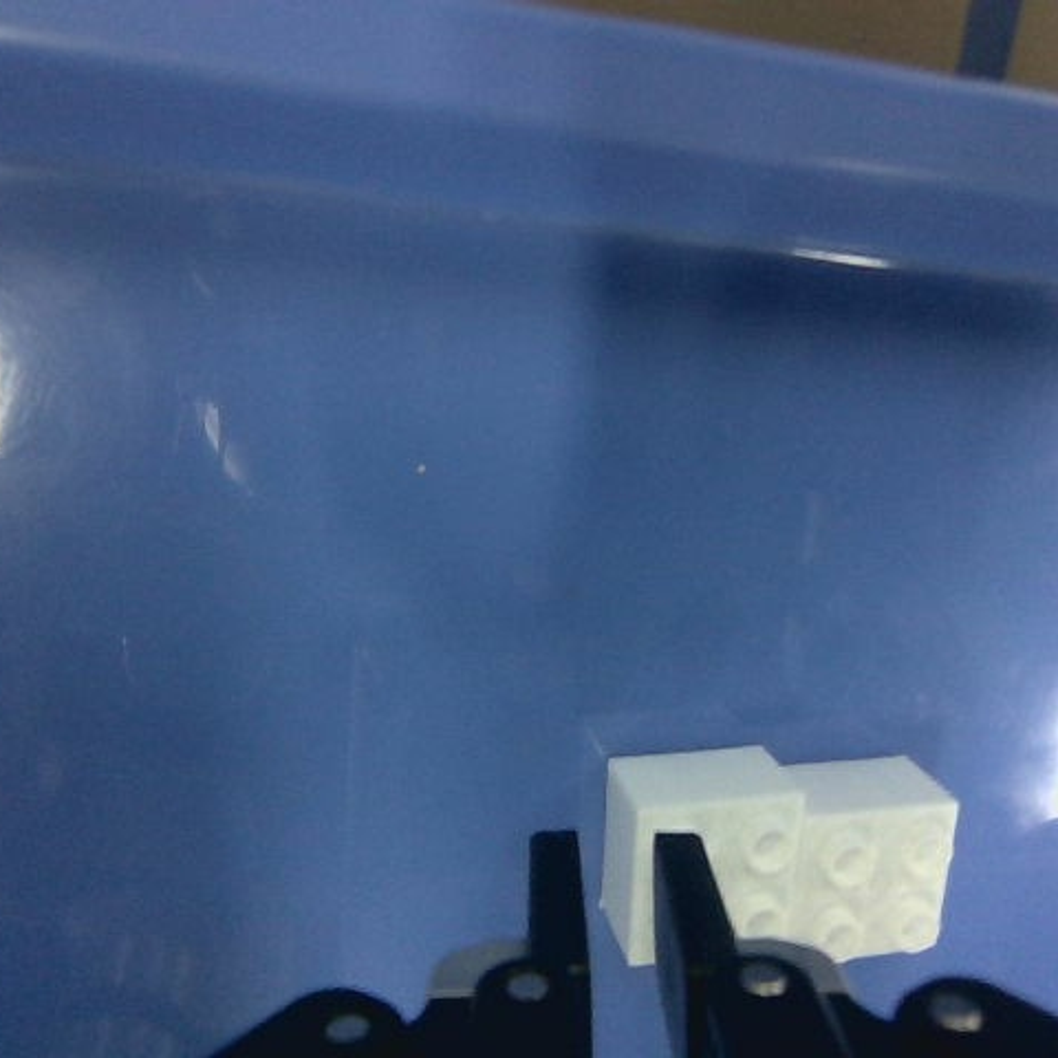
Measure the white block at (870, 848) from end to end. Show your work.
Physical size ≈ 3.5 cm
Opposite edges: (870, 761), (870, 953)
Size in the image = 953 − 761 = 192 px
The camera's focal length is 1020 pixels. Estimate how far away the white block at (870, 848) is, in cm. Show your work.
Distance = focal length × physical size ÷ size in the image = 1020 × 3.5 ÷ 192 = 18.6 cm
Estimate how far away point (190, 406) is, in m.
0.16
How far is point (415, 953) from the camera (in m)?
0.19
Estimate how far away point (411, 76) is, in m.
0.12
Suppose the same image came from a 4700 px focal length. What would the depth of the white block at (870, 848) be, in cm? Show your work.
Distance = focal length × physical size ÷ size in the image = 4700 × 3.5 ÷ 192 = 85.7 cm
